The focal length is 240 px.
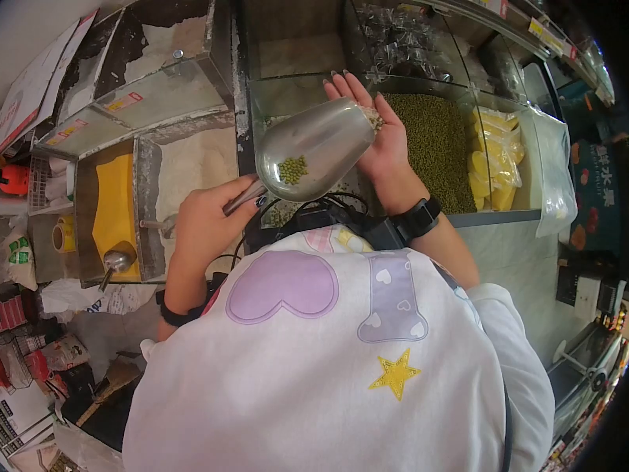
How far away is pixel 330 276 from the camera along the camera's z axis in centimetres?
17.3

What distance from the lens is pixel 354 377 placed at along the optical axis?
0.427 feet

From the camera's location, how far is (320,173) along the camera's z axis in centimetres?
30.1

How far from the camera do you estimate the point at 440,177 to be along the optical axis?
1.890 feet

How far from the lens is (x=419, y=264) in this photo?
17.8 cm

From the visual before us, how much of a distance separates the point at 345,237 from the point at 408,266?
0.110m

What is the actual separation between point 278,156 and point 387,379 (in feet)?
0.828

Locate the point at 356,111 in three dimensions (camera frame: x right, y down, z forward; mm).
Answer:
(55, -149, 263)

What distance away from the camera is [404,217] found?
0.279m

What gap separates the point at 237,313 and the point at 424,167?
583mm

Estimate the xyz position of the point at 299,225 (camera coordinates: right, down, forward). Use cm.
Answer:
(-2.0, -1.5, 32.8)

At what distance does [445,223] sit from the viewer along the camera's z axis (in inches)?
10.65

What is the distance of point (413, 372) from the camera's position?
0.435 feet

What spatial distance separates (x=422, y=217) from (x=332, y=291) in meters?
0.164

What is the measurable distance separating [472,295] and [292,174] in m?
0.262

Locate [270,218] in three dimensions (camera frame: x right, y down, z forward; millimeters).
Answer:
(-120, -48, 650)

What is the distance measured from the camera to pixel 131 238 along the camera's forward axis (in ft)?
1.865

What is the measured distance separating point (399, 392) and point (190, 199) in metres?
0.259
